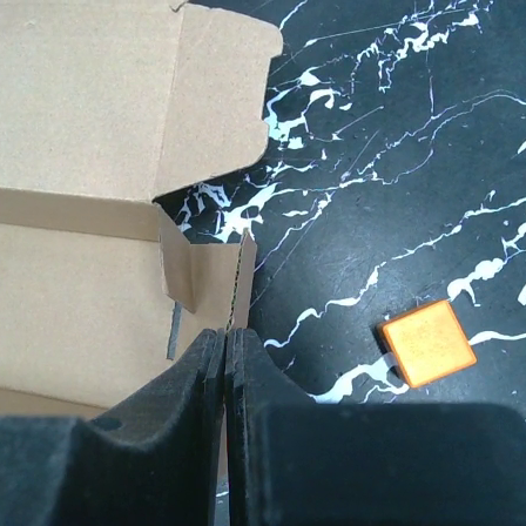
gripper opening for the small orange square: 2.8 cm.
